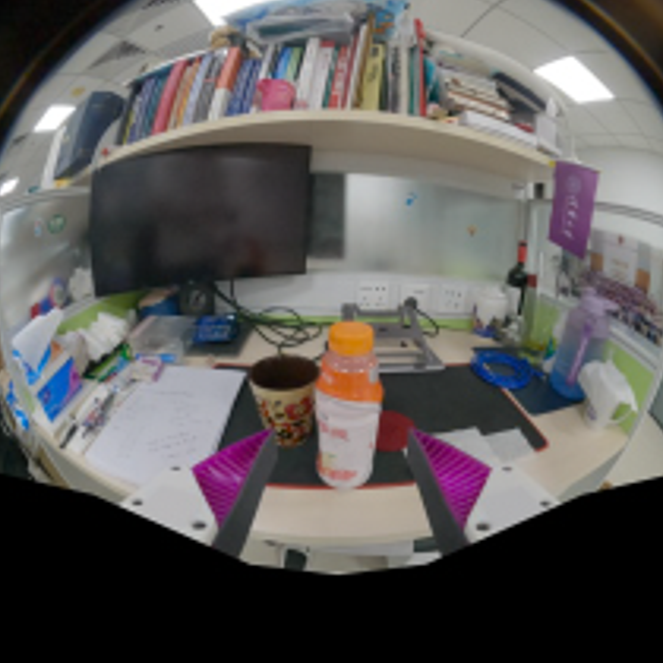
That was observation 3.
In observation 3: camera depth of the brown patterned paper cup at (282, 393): 300 mm
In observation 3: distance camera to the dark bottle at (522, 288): 632 mm
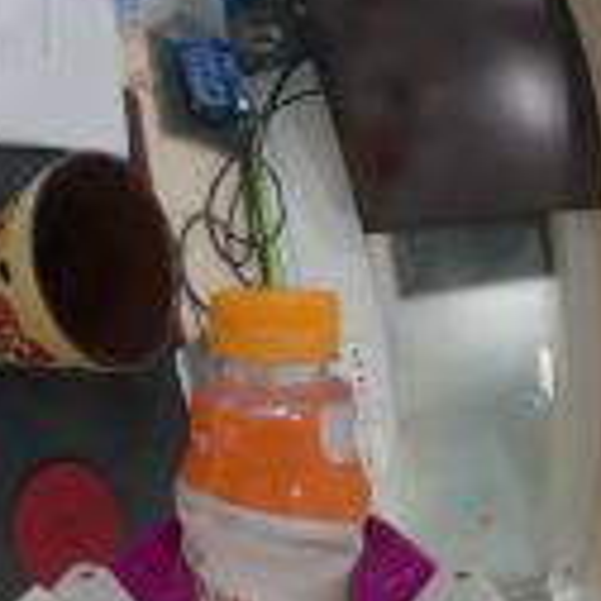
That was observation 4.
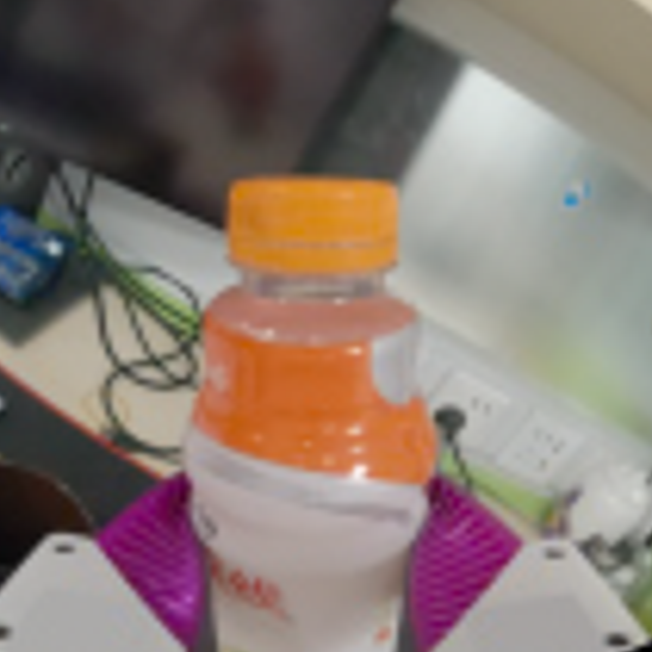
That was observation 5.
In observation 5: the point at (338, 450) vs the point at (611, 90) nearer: the point at (338, 450)
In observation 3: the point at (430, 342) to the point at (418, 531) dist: 505 mm
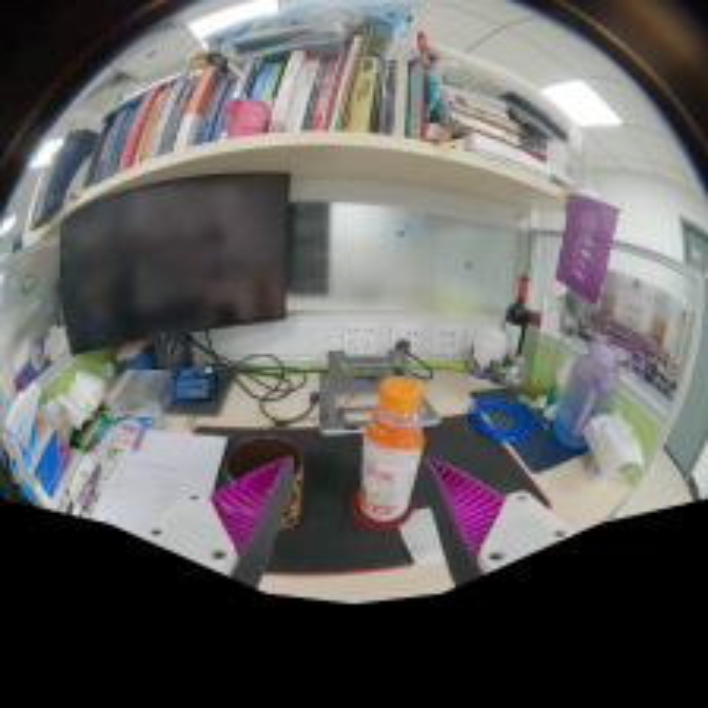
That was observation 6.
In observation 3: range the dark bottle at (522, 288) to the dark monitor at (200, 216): 847 mm
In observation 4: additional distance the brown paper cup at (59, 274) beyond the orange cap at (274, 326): 106 mm
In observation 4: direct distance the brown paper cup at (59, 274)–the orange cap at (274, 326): 166 mm
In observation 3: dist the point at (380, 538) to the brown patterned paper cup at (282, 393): 201 mm
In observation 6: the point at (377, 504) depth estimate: 283 mm
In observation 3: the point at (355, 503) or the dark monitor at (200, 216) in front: the point at (355, 503)
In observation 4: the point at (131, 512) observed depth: 252 mm
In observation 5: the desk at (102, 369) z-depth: 491 mm
